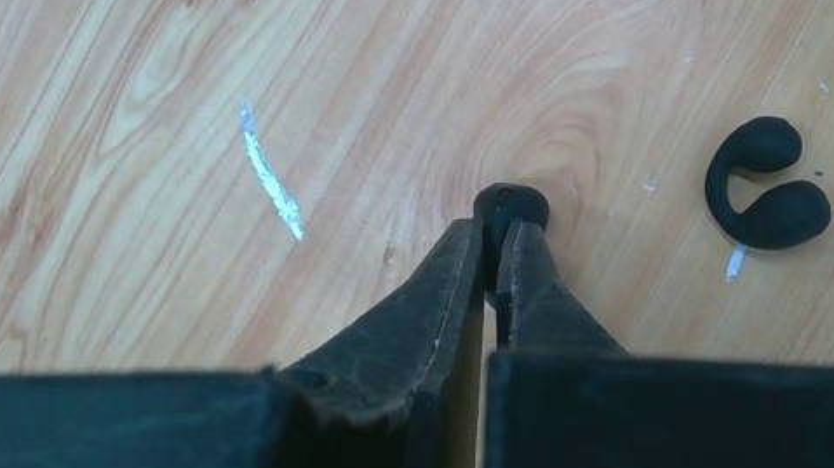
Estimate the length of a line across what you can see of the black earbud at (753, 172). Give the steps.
Real size ≈ 2.7 cm
Opposite edges: (735, 129), (787, 248)
Apparent size = √((787 - 735)² + (248 - 129)²) = 130 px
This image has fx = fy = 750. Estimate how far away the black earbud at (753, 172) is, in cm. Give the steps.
Distance = focal length × real size / apparent size = 750 × 2.7 / 130 = 15.6 cm
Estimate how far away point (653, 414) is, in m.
0.033
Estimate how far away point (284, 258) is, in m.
0.173
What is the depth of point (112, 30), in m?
0.177
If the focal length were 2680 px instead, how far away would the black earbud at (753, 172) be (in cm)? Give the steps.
Distance = focal length × real size / apparent size = 2680 × 2.7 / 130 = 55.7 cm
